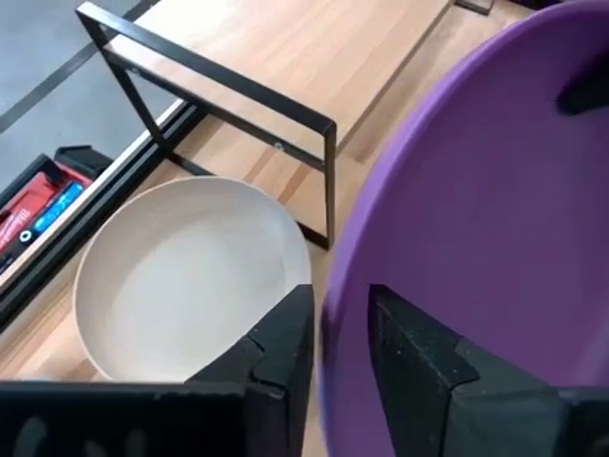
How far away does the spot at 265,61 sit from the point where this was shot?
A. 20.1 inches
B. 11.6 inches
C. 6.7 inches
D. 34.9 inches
B.

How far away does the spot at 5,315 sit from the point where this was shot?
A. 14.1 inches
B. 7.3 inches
A.

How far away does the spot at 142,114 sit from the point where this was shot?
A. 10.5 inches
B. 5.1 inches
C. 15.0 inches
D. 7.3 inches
C.

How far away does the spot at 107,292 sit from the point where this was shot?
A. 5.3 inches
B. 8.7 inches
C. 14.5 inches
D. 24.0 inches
C.

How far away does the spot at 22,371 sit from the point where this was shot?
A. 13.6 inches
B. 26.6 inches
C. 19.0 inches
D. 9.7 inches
A.

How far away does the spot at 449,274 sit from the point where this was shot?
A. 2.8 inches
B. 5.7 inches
B.

